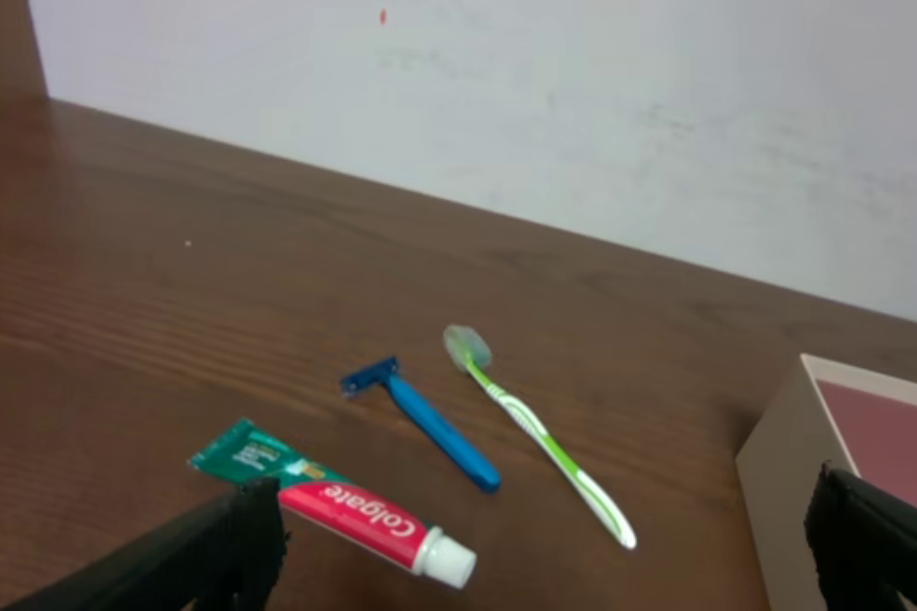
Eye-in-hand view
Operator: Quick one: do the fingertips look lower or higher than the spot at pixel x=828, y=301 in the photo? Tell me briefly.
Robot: In the photo, the fingertips appear lower than the spot at pixel x=828, y=301.
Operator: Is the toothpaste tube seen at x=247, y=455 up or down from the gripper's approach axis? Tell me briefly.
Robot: Move the gripper down.
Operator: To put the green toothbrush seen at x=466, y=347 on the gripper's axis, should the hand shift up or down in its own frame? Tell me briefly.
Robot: The gripper should go down.
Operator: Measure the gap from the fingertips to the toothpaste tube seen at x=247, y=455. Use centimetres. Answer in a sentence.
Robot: The separation between the fingertips and the toothpaste tube seen at x=247, y=455 measures 23.2 cm.
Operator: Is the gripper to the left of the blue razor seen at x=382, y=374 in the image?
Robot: no
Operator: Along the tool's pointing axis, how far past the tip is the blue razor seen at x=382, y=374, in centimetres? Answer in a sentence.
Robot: Moving straight along its axis, the tool tip reaches the level of the blue razor seen at x=382, y=374 after 22.1 cm.
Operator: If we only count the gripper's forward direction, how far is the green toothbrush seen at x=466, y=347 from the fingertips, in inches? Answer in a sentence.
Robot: In the gripper's forward direction, the gap from the tips to the green toothbrush seen at x=466, y=347 measures 10.3 in.
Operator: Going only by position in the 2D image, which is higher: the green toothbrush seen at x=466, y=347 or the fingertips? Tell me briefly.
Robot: The green toothbrush seen at x=466, y=347 is higher in the 2D image.
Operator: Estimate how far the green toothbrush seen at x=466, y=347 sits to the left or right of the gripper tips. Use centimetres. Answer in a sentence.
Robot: The arm's lateral step to align the jaws with the green toothbrush seen at x=466, y=347 is 4.9 cm left.
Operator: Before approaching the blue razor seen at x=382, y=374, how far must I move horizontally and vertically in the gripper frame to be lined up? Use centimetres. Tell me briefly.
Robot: You'd move 9.6 cm left and 11.8 cm down.
